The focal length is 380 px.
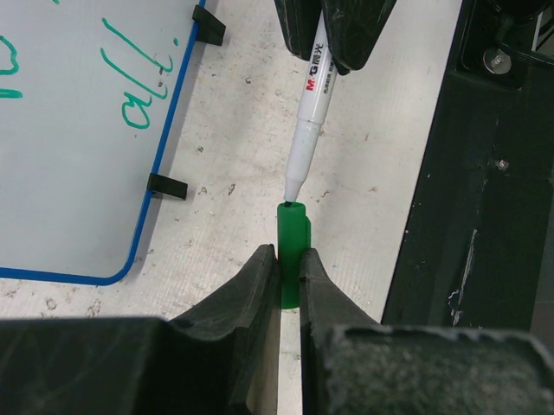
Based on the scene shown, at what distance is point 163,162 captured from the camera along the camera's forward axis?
328 millimetres

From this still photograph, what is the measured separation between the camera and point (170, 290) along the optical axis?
1.013 feet

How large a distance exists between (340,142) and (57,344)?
32.5 centimetres

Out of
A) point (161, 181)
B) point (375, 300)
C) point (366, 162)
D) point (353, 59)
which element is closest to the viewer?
point (353, 59)

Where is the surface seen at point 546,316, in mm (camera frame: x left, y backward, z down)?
(-245, -319, 99)

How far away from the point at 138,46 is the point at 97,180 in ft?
0.340

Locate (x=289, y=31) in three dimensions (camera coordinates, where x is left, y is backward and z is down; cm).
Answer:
(-0.4, -12.4, -5.8)

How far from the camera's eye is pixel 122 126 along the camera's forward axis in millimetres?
278

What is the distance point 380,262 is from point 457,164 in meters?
0.121

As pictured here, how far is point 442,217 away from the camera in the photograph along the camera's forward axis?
1.090 feet

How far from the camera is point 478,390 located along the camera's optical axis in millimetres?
29

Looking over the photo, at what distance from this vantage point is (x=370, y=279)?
319 mm

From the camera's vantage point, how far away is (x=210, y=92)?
1.124ft

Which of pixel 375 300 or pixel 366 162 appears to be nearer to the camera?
pixel 375 300

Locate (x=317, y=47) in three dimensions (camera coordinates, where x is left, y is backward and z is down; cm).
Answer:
(-1.3, -12.2, -5.2)

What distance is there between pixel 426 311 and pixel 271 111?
0.225 meters

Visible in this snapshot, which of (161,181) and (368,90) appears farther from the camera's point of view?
(368,90)

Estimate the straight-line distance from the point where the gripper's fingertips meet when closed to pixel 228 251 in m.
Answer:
0.175

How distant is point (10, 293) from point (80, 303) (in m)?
0.052

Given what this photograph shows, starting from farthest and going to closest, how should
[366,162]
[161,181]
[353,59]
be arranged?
1. [366,162]
2. [161,181]
3. [353,59]

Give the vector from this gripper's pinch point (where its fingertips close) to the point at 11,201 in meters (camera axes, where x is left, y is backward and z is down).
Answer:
(0.157, -0.074, -0.022)

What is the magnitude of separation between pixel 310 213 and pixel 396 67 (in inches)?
6.68

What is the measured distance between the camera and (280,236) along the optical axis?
0.469 ft

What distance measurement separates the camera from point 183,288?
31.0 cm

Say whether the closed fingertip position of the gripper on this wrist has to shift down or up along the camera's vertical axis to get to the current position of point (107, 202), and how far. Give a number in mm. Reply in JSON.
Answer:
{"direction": "up", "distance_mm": 22}

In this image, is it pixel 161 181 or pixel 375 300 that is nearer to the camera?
pixel 161 181

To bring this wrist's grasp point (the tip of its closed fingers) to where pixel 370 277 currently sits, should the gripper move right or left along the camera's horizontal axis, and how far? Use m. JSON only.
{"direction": "right", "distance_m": 0.076}
